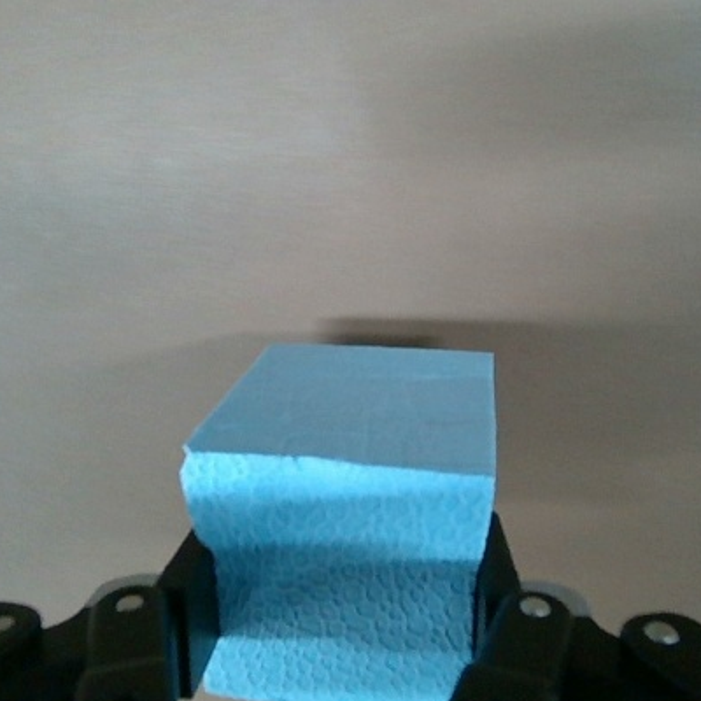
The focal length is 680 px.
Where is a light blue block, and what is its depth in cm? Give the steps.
Pixel: (339, 477)
Endpoints: (192, 523), (485, 538)
Size in the image = √((485 − 192)² + (538 − 523)²) = 293 px
Real size ≈ 5.7 cm
Distance from the camera = focal length × real size ÷ size in the image = 680 × 5.7 ÷ 293 = 13.2 cm
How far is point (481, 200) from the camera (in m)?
0.191
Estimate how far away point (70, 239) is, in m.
0.205
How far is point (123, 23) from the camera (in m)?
0.187
